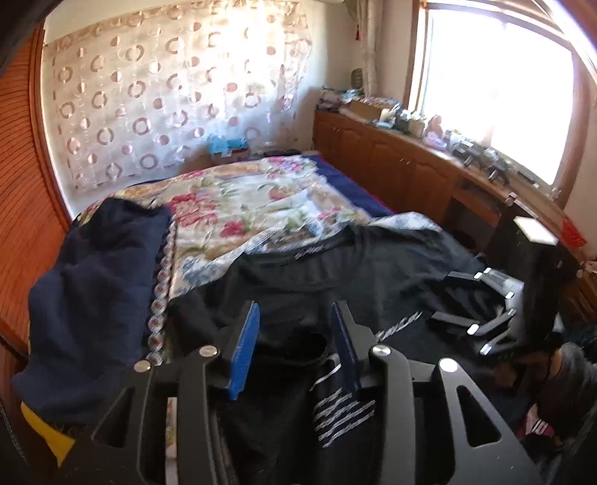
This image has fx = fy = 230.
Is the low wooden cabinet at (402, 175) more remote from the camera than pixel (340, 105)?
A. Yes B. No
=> B
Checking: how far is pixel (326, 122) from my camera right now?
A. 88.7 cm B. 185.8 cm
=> B
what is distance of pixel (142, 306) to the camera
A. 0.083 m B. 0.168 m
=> B
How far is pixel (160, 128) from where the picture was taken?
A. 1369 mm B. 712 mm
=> A
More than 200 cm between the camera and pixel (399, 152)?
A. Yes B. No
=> B
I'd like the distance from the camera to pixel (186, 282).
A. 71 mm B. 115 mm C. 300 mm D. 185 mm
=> C
